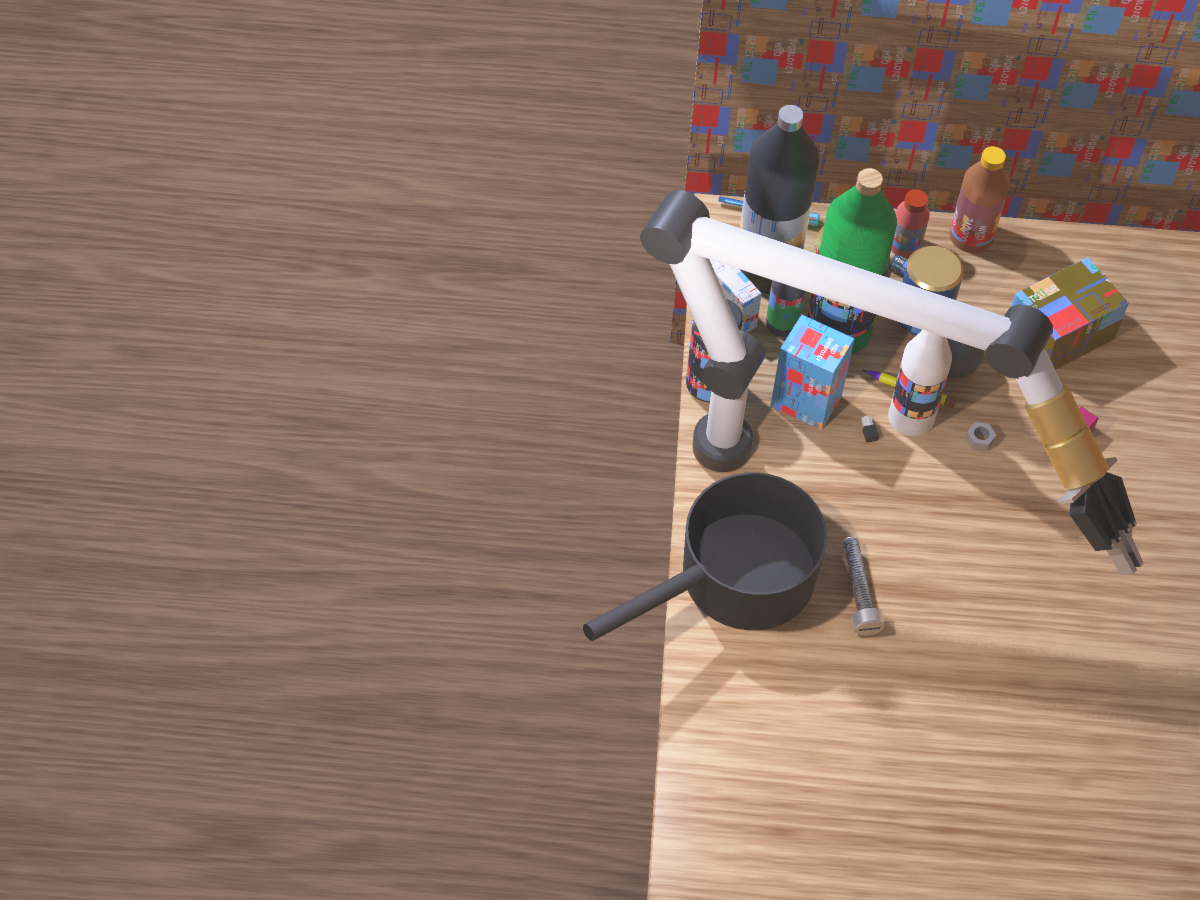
**camera to the point at (894, 263) distance pls**
2.90 meters

**Report the depth value at the bolt at (865, 612).**
2.59 meters

**How much distance lies between the bolt at (865, 612) and the bottle at (920, 384), point to point?**
0.30 meters

**Looking at this photo, what's the depth of the bottle at (920, 384)?**
2.67 meters

**Pick the farther one: the point at (214, 387) or the point at (816, 307).**
The point at (214, 387)

**how far is the point at (975, 445) from the point at (894, 263) in real life**
0.30 meters

**Where along the depth axis is the point at (975, 445), counting from the camera?**
2.75 meters

**Say the depth of the point at (817, 305).**
2.78 meters

